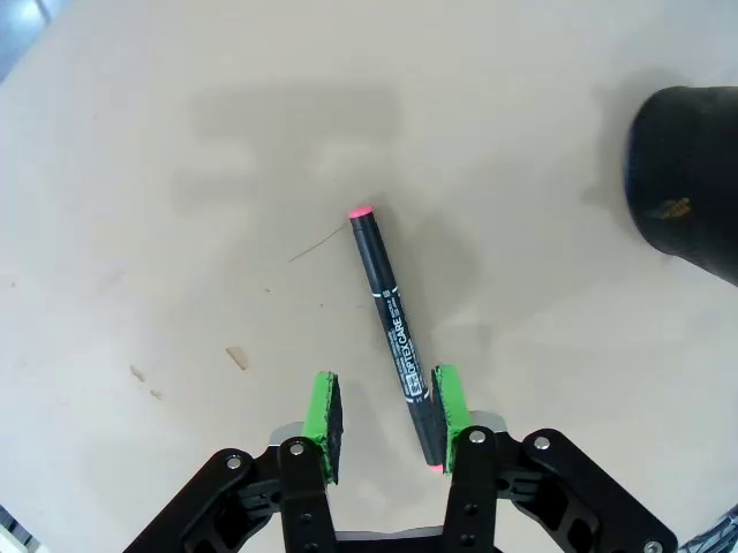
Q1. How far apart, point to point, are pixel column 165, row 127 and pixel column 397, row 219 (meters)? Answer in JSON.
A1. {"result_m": 0.10}

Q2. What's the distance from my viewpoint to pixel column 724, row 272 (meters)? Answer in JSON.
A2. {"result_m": 0.11}

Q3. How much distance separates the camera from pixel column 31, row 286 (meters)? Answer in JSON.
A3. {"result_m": 0.17}

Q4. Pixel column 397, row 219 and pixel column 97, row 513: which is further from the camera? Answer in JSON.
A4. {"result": "pixel column 97, row 513"}

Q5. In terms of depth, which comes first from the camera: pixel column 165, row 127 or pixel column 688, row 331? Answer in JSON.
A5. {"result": "pixel column 165, row 127"}

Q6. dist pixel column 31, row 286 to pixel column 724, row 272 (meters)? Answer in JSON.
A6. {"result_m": 0.31}

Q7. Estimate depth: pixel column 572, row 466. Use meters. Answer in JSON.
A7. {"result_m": 0.09}

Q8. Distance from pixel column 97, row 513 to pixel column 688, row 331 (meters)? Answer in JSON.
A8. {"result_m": 0.41}

